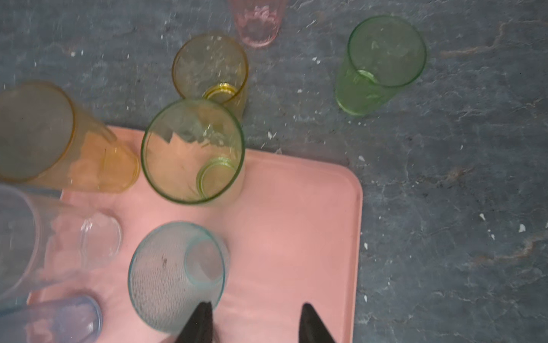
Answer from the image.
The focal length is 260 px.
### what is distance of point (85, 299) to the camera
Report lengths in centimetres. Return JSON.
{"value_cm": 28.6}

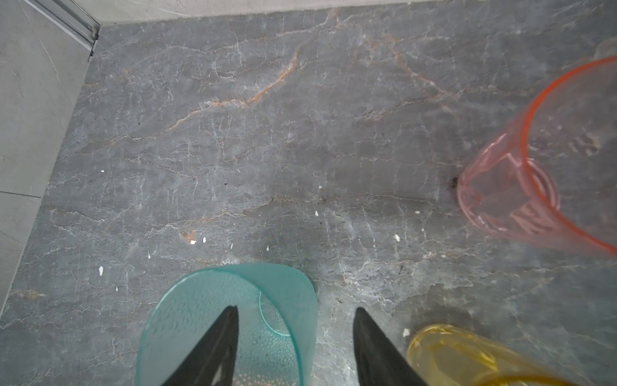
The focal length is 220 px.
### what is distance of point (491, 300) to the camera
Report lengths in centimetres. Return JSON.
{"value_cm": 16.2}

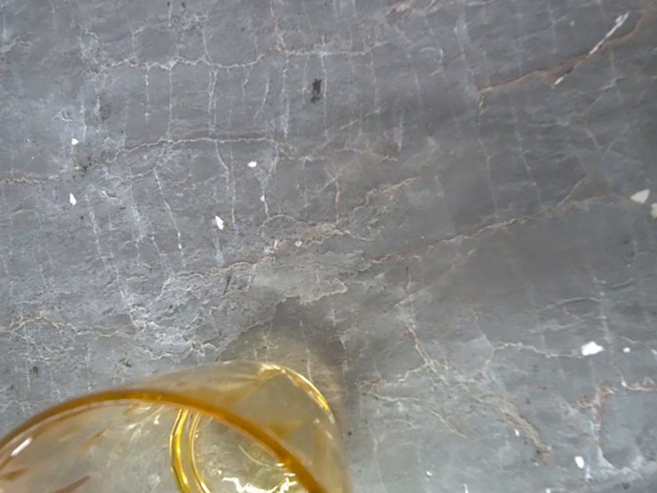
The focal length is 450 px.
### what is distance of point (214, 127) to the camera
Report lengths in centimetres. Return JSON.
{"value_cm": 20.1}

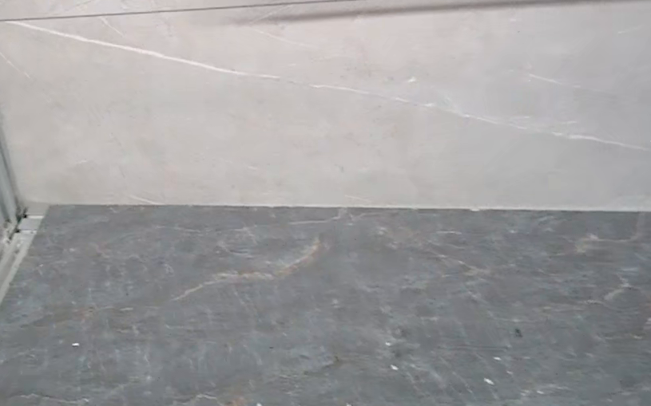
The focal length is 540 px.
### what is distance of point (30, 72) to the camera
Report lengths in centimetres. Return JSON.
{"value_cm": 57.0}

